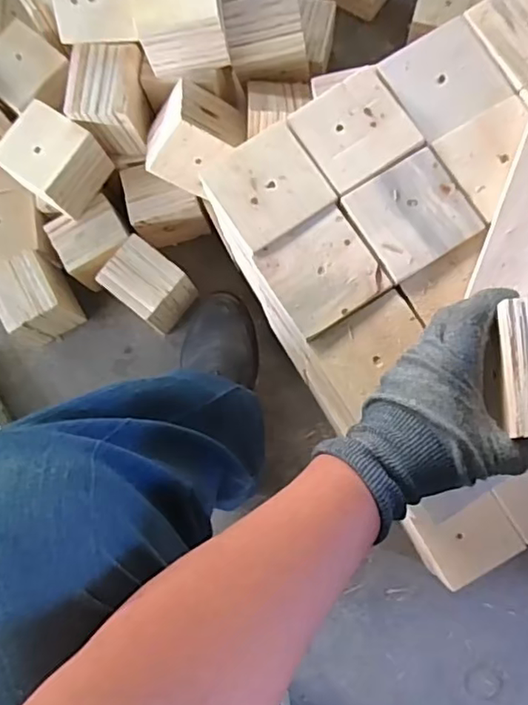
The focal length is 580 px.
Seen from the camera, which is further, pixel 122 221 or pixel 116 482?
pixel 122 221

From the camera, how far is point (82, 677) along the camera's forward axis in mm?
247

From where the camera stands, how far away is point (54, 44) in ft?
2.551

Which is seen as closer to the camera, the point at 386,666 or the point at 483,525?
the point at 483,525

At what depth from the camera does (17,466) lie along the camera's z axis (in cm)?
30.8

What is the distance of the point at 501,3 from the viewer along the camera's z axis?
1.758ft

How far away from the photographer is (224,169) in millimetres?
531

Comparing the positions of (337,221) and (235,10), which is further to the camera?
(235,10)

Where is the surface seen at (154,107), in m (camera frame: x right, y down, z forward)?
(-0.139, -0.310, 0.762)

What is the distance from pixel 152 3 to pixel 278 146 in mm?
262

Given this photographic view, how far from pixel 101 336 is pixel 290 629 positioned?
2.102 feet

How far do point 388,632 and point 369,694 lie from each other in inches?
3.09

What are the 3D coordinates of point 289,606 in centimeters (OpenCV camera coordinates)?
(1.3, 13.2, 29.7)

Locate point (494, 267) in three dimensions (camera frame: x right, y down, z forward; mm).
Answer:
(190, -70, 477)

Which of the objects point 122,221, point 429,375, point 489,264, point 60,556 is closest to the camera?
point 60,556

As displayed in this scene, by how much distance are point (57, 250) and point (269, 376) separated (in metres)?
0.326

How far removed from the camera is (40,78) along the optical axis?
0.774 metres

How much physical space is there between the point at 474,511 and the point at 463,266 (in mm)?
265

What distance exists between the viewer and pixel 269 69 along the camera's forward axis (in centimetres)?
74.0

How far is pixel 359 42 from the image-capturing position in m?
0.894

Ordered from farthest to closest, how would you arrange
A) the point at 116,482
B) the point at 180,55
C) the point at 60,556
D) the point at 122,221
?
1. the point at 122,221
2. the point at 180,55
3. the point at 116,482
4. the point at 60,556

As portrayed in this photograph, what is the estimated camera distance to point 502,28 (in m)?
0.531

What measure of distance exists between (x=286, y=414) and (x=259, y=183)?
353 millimetres
